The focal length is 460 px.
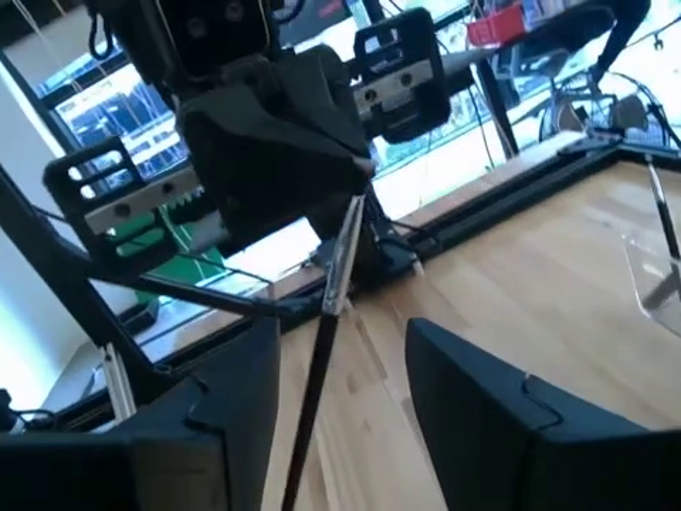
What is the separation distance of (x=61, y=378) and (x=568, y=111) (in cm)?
339.8

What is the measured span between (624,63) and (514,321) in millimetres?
3495

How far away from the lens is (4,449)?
0.032 meters

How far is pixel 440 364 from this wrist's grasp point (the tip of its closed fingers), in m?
0.028

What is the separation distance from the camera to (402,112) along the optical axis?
0.237 meters

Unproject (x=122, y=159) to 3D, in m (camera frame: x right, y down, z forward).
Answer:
(-0.092, -0.040, 0.187)

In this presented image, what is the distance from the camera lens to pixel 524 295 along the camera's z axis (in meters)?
0.494

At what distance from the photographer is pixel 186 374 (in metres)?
0.639

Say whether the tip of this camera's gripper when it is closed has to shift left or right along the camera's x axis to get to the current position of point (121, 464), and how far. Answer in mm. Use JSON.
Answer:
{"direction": "left", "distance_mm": 19}

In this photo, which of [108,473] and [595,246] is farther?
[595,246]

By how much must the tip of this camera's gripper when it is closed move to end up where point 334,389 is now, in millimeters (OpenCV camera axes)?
(-10, 125, 386)

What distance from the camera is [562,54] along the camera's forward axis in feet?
9.634

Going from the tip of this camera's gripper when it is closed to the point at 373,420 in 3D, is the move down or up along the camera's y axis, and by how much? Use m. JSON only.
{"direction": "down", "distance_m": 0.135}

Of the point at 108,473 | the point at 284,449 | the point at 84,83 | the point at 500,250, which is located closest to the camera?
the point at 108,473

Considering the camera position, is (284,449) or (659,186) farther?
(659,186)

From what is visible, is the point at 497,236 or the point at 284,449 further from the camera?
the point at 497,236

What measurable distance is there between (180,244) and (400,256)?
1.504ft

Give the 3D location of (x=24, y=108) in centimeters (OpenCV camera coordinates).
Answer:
(-213.5, -99.5, 294.7)

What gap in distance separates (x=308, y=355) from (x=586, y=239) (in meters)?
0.345

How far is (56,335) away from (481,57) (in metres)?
3.187

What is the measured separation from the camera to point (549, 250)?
0.543m

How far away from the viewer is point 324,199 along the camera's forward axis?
156 mm

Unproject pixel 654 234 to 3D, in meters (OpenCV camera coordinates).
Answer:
(0.317, -0.021, 0.489)

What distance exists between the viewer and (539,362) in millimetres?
410

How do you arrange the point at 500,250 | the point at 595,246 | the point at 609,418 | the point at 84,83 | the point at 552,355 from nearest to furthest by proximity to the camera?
the point at 609,418 < the point at 552,355 < the point at 595,246 < the point at 500,250 < the point at 84,83

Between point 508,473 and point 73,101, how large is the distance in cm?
373.4

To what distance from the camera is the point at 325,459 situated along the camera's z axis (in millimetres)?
418
